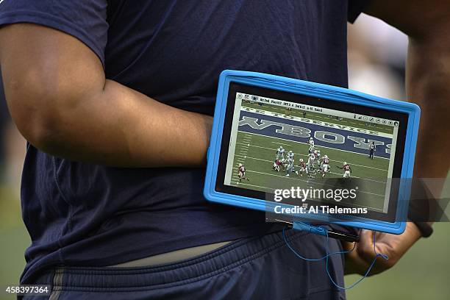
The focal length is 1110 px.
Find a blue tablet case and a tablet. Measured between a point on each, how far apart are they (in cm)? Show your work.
Blue tablet case: pixel (314, 93), depth: about 159.6 cm
Tablet: pixel (311, 152), depth: about 160.8 cm
Difference in the image plane: about 8.4 cm
Depth difference = 160.8 - 159.6 = 1.2 cm
Straight-line distance = sqrt(difference in the image plane^2 + depth difference^2) = sqrt(8.4^2 + 1.2^2) = 8.5 cm
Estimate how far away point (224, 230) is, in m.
1.620
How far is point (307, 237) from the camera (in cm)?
169.3
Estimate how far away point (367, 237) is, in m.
1.920
